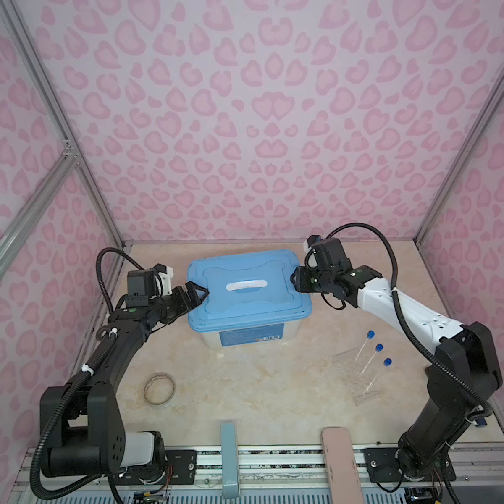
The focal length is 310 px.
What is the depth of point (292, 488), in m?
0.723
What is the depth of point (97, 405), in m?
0.424
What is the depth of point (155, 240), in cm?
125.9
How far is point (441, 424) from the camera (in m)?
0.553
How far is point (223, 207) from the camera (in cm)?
114.9
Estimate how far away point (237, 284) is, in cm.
87.9
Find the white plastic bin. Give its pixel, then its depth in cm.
(283, 331), 91.1 cm
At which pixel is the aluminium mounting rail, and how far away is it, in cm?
(267, 475), 74.0 cm
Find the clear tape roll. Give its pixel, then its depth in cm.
(159, 373), 89.3 cm
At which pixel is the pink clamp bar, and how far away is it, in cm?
(345, 486), 69.8 cm
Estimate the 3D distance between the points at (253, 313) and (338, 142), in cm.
58.8
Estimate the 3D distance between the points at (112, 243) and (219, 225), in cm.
42.4
